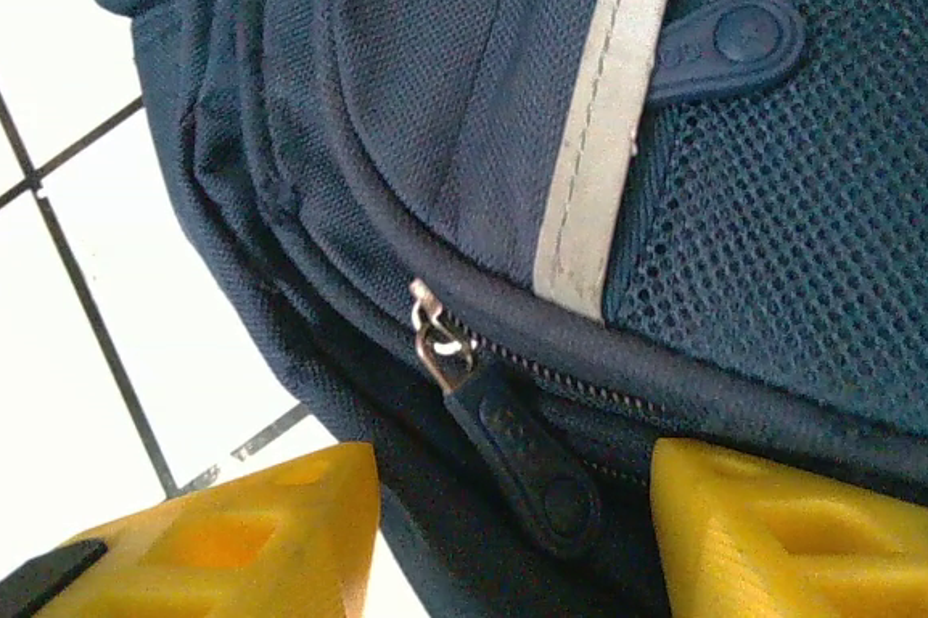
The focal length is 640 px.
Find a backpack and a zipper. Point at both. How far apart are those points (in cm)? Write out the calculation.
Backpack: pixel (616, 144), depth: about 7.6 cm
Zipper: pixel (549, 488), depth: about 8.8 cm
Offset in the image plane: about 4.6 cm
Depth offset = 8.8 - 7.6 = 1.2 cm
Straight-line distance = sqrt(offset in the image plane^2 + depth offset^2) = sqrt(4.6^2 + 1.2^2) = 4.8 cm
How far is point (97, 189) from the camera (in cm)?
17.1
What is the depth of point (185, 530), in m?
0.068
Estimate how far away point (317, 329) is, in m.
0.110
